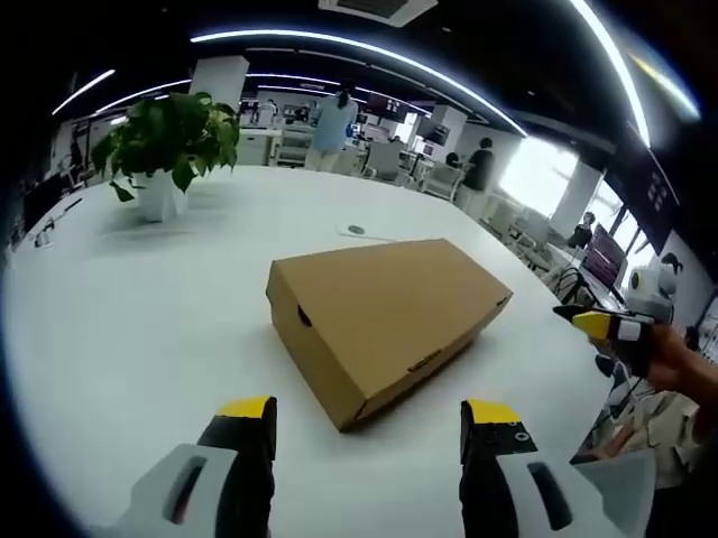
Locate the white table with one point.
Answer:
(135, 302)

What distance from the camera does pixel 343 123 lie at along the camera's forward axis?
1.951m

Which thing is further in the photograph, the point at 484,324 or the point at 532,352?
the point at 532,352

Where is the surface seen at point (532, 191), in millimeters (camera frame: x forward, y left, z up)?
(3434, -3111, 1937)

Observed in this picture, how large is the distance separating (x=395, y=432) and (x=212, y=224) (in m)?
0.485

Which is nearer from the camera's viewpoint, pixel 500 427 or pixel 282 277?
pixel 500 427

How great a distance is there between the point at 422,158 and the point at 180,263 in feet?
12.123

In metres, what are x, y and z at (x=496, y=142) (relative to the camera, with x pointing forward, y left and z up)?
(3.936, -2.824, 3.332)

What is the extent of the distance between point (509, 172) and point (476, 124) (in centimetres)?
165.0

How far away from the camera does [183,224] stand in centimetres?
36.8

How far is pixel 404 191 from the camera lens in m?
1.037

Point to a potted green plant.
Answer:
[168,140]

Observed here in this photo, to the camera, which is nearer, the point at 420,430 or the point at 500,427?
the point at 500,427

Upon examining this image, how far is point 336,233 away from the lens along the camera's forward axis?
1.610ft

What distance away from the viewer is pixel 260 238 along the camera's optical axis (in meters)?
0.403

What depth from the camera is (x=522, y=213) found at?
342.8 cm

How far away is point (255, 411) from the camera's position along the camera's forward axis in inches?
2.97

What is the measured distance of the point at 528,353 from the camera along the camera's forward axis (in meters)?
0.361

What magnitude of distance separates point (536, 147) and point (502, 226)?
195.8 centimetres

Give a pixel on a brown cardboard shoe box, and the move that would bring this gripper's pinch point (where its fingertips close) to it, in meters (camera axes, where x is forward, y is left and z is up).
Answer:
[387,319], offset (0.071, -0.017, 0.027)

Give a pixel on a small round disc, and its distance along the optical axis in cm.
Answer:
(356, 230), 53.0 cm
